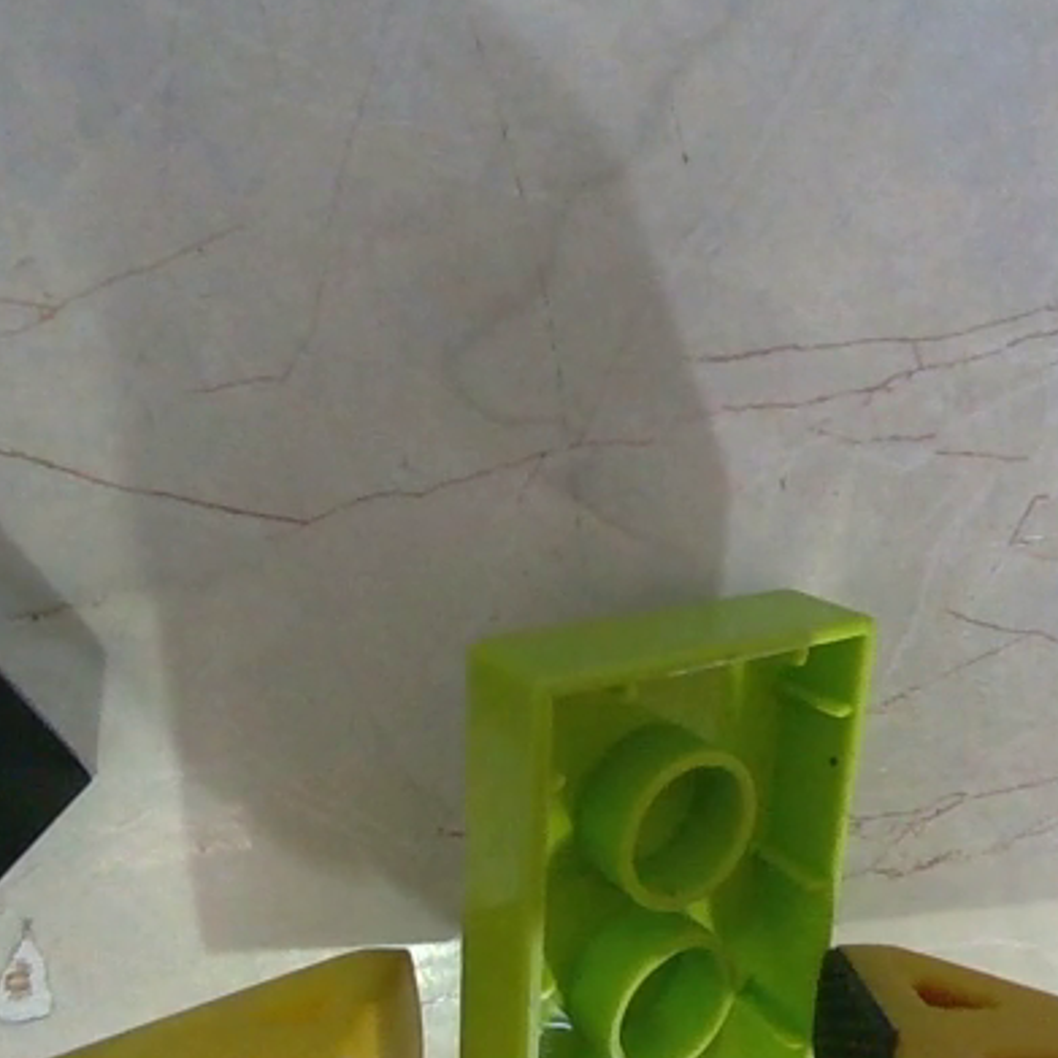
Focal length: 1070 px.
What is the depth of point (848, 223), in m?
0.09
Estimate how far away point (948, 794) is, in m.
0.10
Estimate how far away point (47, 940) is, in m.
0.10
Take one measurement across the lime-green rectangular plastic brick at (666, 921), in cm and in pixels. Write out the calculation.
Real span ≈ 2.9 cm
Endpoints: (467, 917), (829, 925)
Apparent span = √((829 − 467)² + (925 − 917)²) = 362 px
